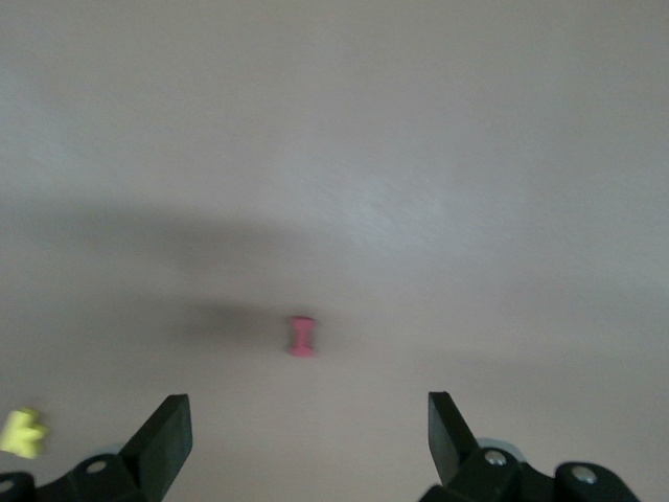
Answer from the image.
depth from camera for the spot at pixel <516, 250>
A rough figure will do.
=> Close to 34 centimeters.
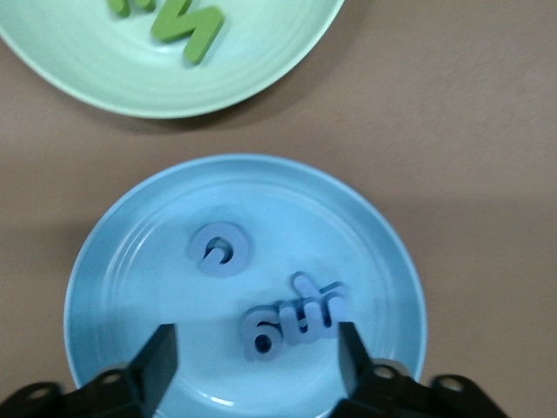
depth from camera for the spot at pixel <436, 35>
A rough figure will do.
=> Close to 19 centimeters.
